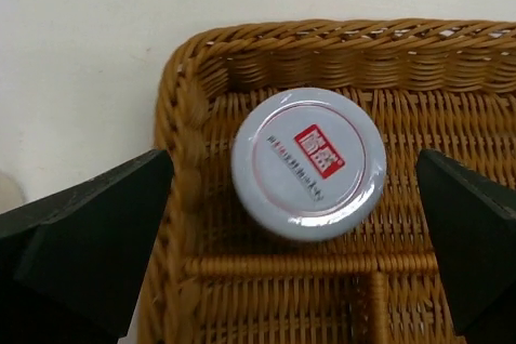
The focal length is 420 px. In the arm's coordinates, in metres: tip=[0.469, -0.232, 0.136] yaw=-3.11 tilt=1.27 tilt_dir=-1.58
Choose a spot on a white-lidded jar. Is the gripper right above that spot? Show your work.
White-lidded jar: at (308, 161)
Where the gripper would land: (288, 170)
Offset right in the picture: about 0.008 m
Offset up in the picture: about 0.004 m
Picture right, in the arm's axes = (cos(yaw), sin(yaw)) = (cos(-3.11), sin(-3.11)) = (-1.000, -0.032)
Picture up, in the arm's axes = (-sin(yaw), cos(yaw)) = (0.032, -1.000)
Move = offset right * picture right + offset up * picture up = 0.008 * (-1.000, -0.032) + 0.004 * (0.032, -1.000) = (-0.008, -0.004) m
Goal = tip + move = (0.469, -0.232) + (-0.008, -0.004) = (0.461, -0.236) m
Distance to move = sqrt((-0.008)^2 + (-0.004)^2) = 0.009 m
Lined up (within 0.02 m)? 0.009 < 0.02, so yes
